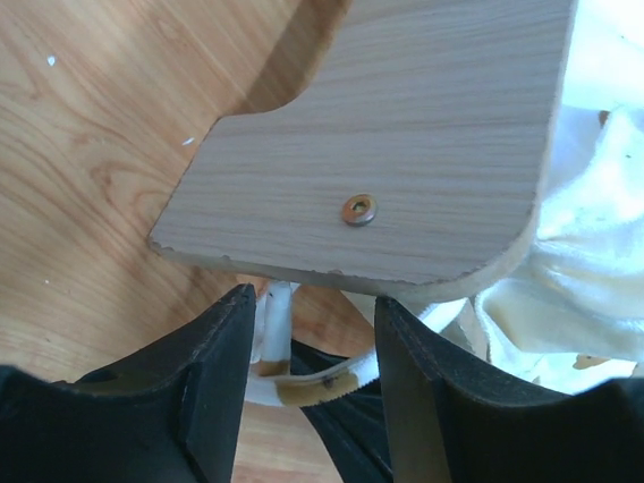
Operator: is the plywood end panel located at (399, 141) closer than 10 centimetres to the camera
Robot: Nope
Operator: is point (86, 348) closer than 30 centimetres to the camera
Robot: Yep
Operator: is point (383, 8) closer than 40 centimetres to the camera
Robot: Yep
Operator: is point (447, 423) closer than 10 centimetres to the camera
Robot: Yep
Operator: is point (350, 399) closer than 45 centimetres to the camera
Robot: Yep
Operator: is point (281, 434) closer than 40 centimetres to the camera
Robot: Yep
